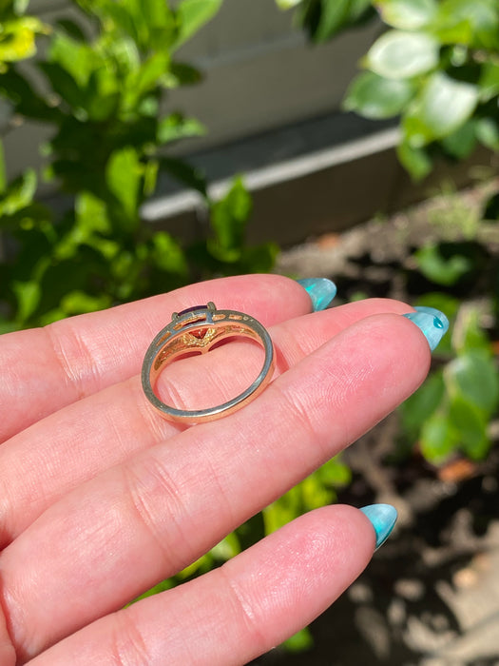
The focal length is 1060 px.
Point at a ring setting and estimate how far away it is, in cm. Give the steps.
Location: (201, 341)
Edge pixels: (143, 386), (262, 326)
Apparent size = √((262 - 143)² + (386 - 326)²) = 133 px
Real size ≈ 1.9 cm
Depth = focal length · real size / apparent size = 1060 · 1.9 / 133 = 15.1 cm
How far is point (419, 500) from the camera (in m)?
0.222
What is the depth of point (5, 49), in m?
0.151
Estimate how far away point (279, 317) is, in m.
0.156
